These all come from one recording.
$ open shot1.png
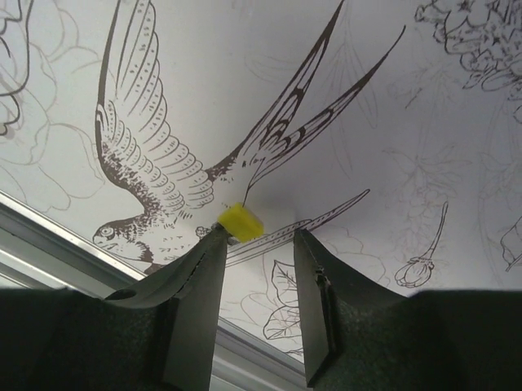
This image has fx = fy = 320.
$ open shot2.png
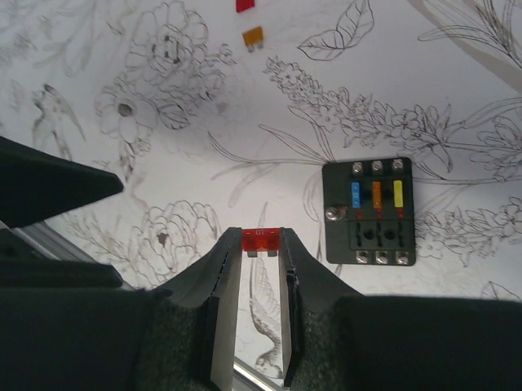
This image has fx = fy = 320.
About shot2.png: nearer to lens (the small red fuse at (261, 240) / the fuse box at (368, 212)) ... the small red fuse
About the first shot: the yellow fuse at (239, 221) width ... 19 mm
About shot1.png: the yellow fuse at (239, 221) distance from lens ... 142 mm
